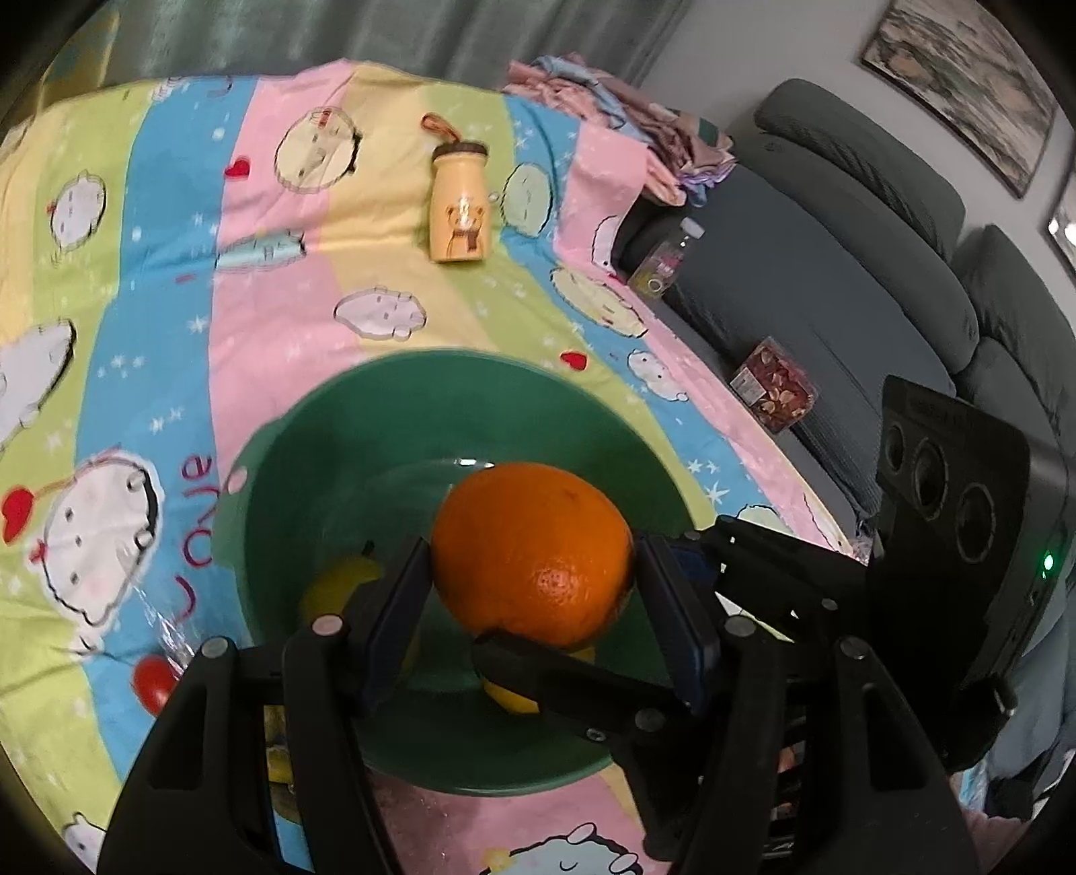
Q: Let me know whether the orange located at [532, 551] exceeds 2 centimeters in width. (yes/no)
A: Yes
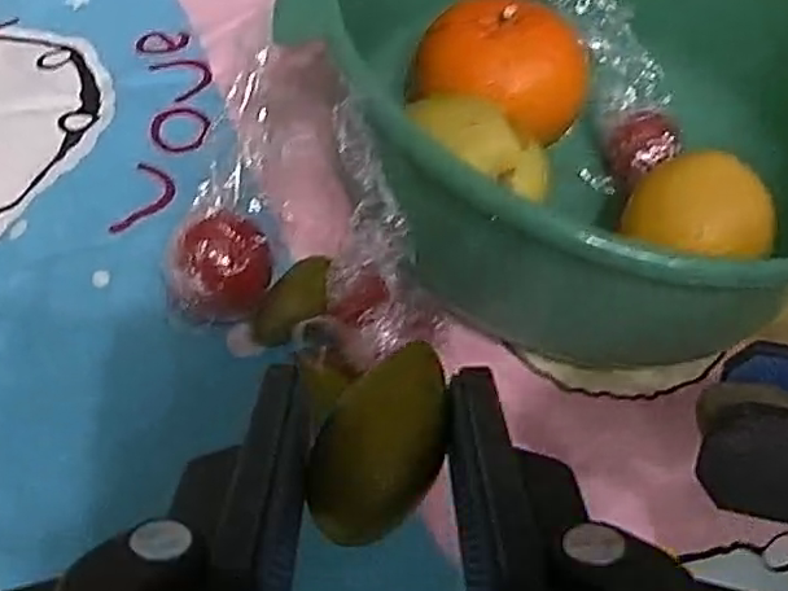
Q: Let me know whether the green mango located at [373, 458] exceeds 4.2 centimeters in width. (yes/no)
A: No
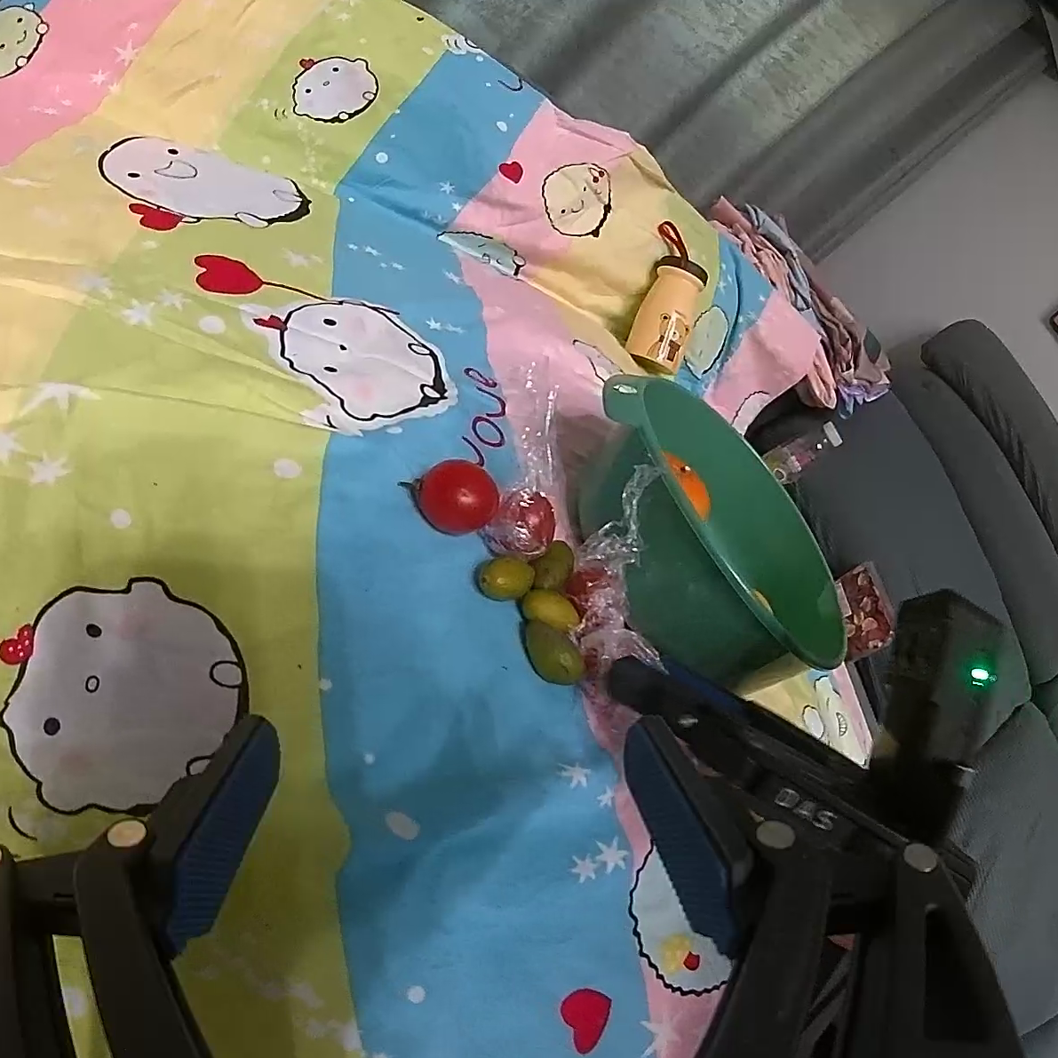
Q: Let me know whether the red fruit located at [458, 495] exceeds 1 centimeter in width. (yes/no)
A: Yes
